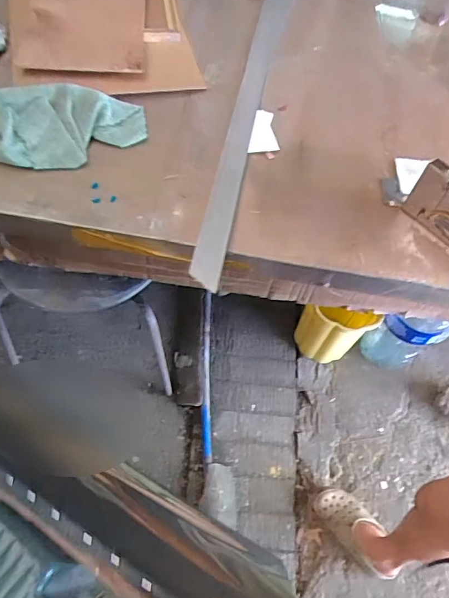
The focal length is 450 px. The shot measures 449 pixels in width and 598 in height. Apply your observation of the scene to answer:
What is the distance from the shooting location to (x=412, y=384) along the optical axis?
4.553 ft

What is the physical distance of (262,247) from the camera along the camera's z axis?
0.606 meters

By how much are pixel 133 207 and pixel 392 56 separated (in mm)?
613

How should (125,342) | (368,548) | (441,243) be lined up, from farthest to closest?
1. (125,342)
2. (368,548)
3. (441,243)

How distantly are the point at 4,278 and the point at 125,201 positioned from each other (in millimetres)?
450

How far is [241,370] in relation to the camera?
1335 mm

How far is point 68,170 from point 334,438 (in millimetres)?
1001

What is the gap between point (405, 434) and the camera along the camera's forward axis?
1.288 metres

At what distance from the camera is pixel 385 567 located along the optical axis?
1.022m

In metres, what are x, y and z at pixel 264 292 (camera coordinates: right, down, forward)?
(0.070, -0.009, 0.792)

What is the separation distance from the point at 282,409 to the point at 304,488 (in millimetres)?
223

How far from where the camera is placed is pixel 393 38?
0.922m

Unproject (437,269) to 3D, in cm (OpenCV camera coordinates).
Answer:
(29.3, -3.9, 62.6)

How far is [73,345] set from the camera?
1340mm

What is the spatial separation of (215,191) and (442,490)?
56.4 centimetres

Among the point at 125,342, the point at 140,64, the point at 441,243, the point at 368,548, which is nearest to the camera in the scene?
the point at 441,243

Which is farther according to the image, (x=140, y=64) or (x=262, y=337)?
(x=262, y=337)

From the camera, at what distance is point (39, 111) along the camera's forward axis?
68.2 centimetres

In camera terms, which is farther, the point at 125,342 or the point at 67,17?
the point at 125,342

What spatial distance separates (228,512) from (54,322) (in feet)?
2.476

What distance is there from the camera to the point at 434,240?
2.133 feet

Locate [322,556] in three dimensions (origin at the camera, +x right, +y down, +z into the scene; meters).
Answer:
(0.247, 0.650, 1.087)

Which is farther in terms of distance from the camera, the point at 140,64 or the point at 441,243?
the point at 140,64
